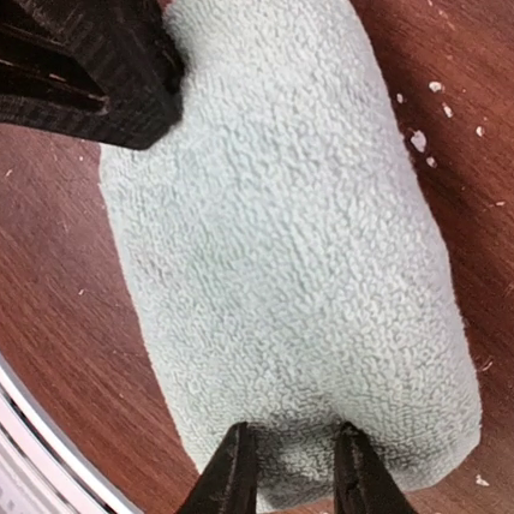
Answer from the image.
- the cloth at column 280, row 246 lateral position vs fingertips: left 0.3 cm
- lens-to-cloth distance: 7.8 cm
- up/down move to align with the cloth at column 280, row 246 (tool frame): up 5.2 cm
